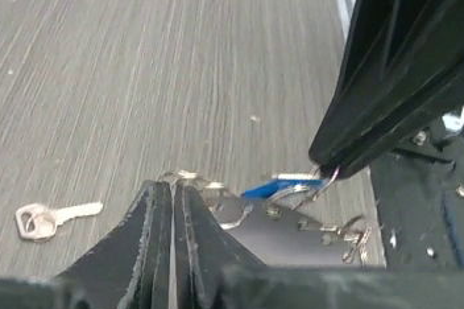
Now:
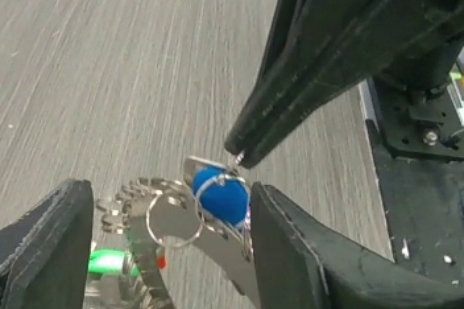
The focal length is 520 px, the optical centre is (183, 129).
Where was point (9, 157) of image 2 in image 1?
[9, 104]
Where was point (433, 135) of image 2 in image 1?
[421, 136]
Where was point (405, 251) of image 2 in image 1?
[393, 241]
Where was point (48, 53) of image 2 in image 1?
[50, 3]
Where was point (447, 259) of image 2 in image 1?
[430, 252]
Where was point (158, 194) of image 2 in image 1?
moved
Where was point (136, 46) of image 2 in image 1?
[140, 10]
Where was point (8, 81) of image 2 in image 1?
[8, 25]
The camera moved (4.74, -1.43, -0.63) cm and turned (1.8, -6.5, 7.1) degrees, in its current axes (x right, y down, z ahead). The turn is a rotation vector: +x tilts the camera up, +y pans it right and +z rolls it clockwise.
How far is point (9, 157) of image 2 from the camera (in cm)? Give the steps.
Match in image 1: (9, 104)
Lens distortion: small
Without the rotation = (9, 104) rotated by (-1.8, 6.5, -7.1) degrees = (72, 138)
Shift in x = 72 - 9 = 63 px
Pixels from centre = 72 - 183 = -111 px
Depth = (focal length · move right - pixels from centre · move ahead) / shift = (520 · 4.74 - (-111) · (-0.63)) / 63 = (2464.8 - 69.93) / 63 = 2394.87 / 63 = 38.0 cm
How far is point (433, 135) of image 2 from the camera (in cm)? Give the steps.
Match in image 1: (421, 136)
Lens distortion: small
Without the rotation = (421, 136) rotated by (-1.8, 6.5, -7.1) degrees = (496, 118)
Shift in x = 496 - 433 = 63 px
Pixels from centre = 496 - 183 = 313 px
Depth = (focal length · move right - pixels from centre · move ahead) / shift = (520 · 4.74 - 313 · (-0.63)) / 63 = (2464.8 - (-197.19)) / 63 = 2661.99 / 63 = 42.3 cm
